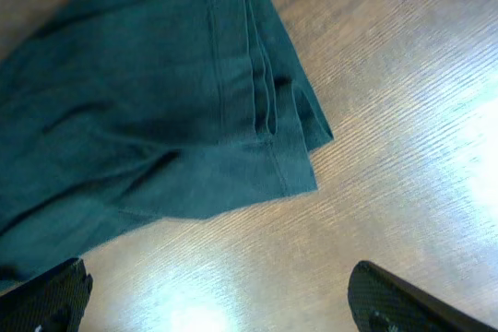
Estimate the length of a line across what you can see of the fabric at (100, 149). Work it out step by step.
Real size: about 17.3 cm
Opposite edges: (54, 18), (129, 229)
Size in the image = sqrt((129 - 54)^2 + (229 - 18)^2) = 224 px
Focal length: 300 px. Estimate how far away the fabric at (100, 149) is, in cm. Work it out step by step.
Depth = focal length * real size / size in the image = 300 * 17.3 / 224 = 23.2 cm
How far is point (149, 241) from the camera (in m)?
0.263
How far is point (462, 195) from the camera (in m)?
0.187
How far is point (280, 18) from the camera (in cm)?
18.0
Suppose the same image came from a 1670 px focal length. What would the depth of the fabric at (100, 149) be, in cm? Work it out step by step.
Depth = focal length * real size / size in the image = 1670 * 17.3 / 224 = 129.0 cm
